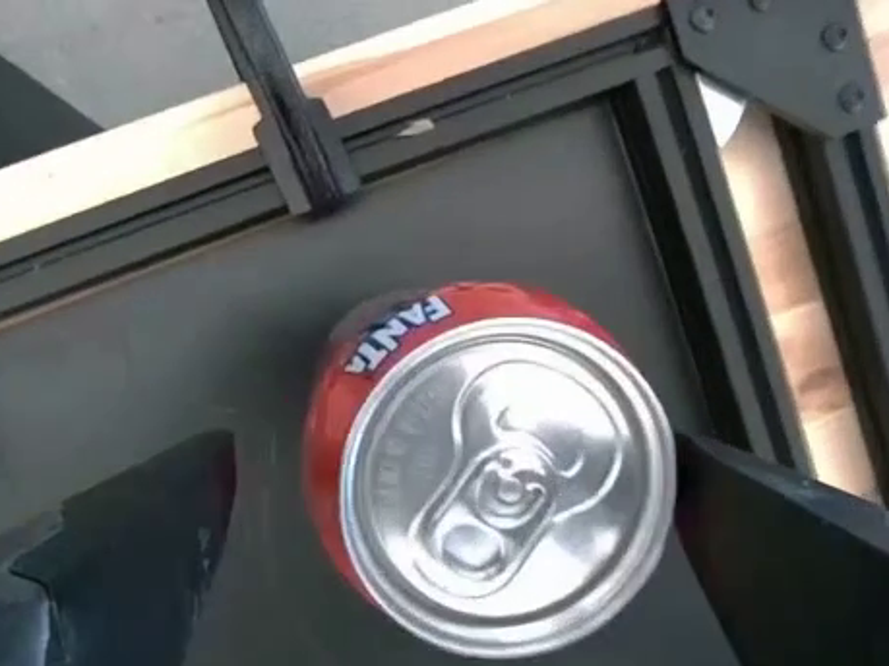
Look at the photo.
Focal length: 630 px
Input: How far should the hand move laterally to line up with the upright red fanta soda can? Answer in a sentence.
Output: The arm's lateral step to align the jaws with the upright red fanta soda can is 0.4 centimeters right.
